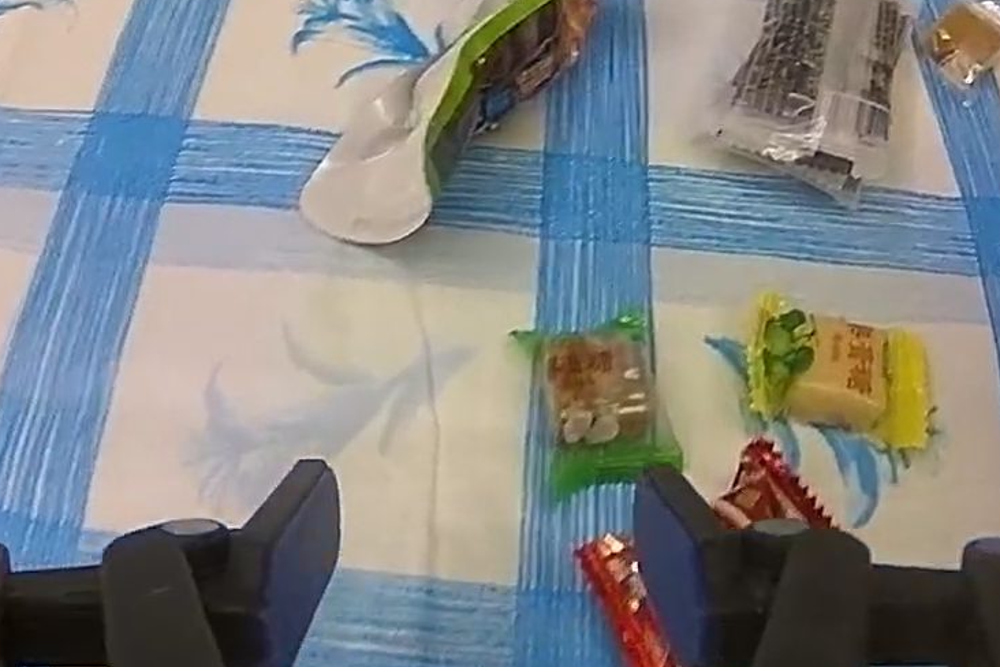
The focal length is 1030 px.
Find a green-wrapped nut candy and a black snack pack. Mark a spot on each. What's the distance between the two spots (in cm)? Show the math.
Green-wrapped nut candy: pixel (599, 397), depth ≈ 20.7 cm
Black snack pack: pixel (817, 67), depth ≈ 25.9 cm
Offset in the image plane ≈ 10.1 cm
Depth offset = 25.9 - 20.7 = 5.2 cm
Straight-line distance = √(offset in the image plane² + depth offset²) = √(10.1² + 5.2²) = 11.4 cm
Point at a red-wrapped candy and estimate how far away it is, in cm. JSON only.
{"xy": [772, 485], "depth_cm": 19.8}
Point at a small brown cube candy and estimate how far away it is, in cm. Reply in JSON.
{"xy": [969, 41], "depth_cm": 28.8}
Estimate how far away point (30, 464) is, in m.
0.204
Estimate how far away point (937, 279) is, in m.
0.248
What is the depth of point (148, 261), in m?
0.237
